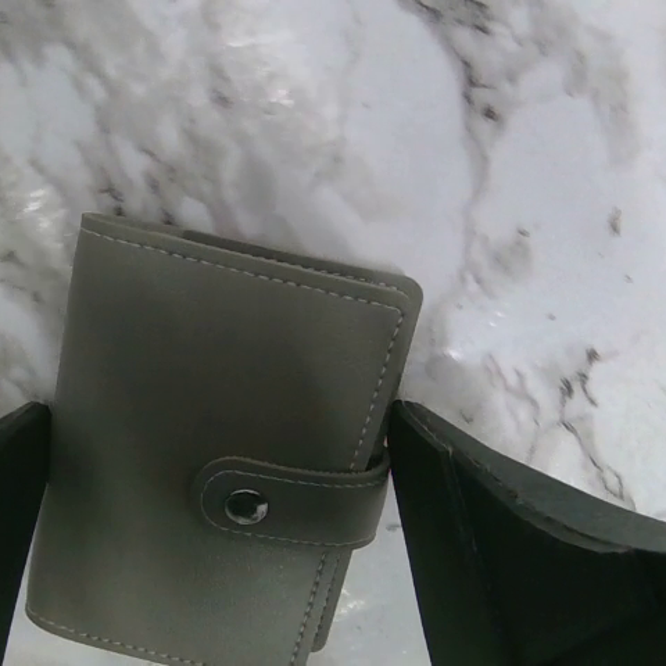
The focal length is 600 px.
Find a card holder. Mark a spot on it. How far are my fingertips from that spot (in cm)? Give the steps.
Where the fingertips would meet: at (223, 416), depth ≈ 14.9 cm
Card holder: at (236, 340), depth ≈ 13.2 cm
Ahead = object depth − fingertip depth = 13.2 − 14.9 = -1.7 cm
Right of the fingertips ≈ 0.4 cm
Down from the fingertips ≈ -1.9 cm
Total distance = √(ahead² + right² + down²) = √((-1.7)² + 0.4² + (-1.9)²) = 2.6 cm
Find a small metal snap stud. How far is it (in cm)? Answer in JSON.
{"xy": [244, 507], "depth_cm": 13.7}
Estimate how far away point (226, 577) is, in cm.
14.4
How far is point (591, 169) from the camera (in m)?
0.140
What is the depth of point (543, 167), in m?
0.140
